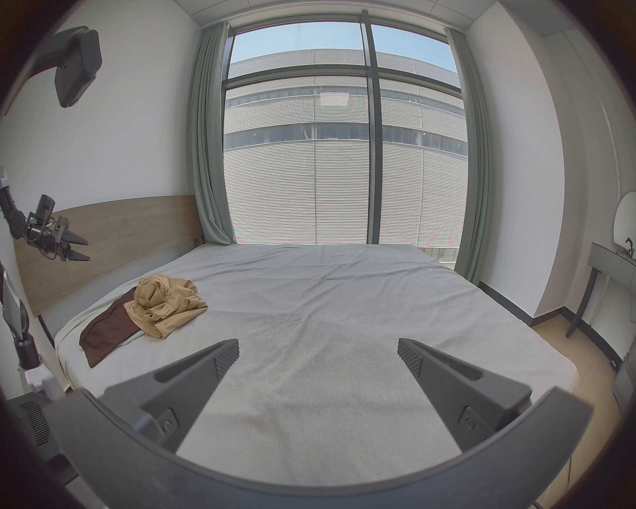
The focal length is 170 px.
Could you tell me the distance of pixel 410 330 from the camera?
44.6cm

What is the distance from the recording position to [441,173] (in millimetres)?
1267

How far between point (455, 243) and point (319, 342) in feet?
5.659

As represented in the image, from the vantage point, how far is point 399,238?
4.811 feet

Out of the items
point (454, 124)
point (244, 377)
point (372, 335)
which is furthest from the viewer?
point (454, 124)

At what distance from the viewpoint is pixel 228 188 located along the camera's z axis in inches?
56.76

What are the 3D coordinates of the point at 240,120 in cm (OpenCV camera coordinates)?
(-72.9, -126.5, 127.9)

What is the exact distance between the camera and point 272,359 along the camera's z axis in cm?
37.8

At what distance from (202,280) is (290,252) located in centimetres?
63.4

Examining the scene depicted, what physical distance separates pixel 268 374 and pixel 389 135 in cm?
173.1

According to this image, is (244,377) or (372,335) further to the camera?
(372,335)

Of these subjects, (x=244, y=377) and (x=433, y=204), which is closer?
(x=244, y=377)

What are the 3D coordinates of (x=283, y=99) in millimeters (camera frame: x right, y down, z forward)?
(-315, -1423, 1231)

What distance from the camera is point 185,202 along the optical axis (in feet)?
4.065

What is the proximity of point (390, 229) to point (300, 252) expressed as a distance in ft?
2.711

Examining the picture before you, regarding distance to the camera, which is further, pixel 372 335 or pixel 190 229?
pixel 190 229

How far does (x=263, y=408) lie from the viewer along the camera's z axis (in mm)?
255

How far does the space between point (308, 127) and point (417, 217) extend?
127.1cm

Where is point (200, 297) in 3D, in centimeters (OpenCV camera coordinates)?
(-49.2, 18.2, 62.7)

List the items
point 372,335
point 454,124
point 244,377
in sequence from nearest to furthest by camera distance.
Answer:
point 244,377 < point 372,335 < point 454,124

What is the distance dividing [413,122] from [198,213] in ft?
6.859

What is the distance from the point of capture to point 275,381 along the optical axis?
0.318 metres

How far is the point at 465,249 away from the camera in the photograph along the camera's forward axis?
1.304 meters
